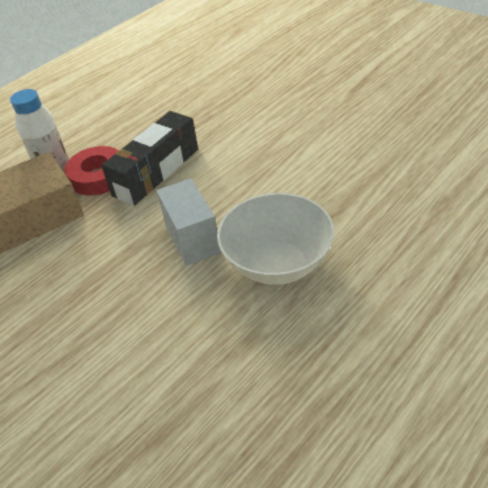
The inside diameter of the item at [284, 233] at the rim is 100 mm.
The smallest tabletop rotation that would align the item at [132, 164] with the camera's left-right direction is 55 deg.
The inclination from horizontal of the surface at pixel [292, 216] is 59 deg.
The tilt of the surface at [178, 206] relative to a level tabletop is 0 deg.
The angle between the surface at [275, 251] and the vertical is 90 deg.
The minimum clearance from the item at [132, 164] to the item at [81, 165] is 6 mm.
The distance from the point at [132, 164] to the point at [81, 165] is 90 mm.
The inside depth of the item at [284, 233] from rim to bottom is 40 mm.
